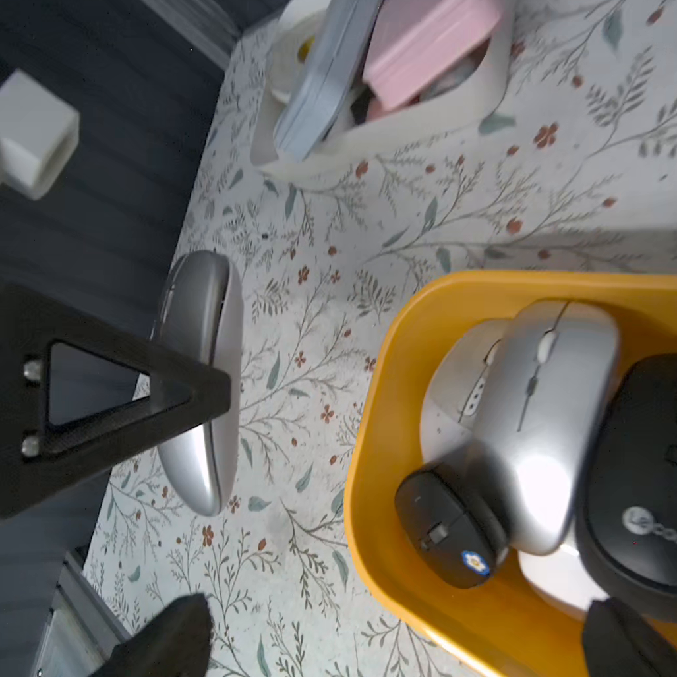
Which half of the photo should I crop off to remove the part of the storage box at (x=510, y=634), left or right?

Right

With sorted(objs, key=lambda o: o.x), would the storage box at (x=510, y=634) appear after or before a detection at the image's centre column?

After

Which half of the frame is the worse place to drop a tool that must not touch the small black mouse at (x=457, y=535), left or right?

Right

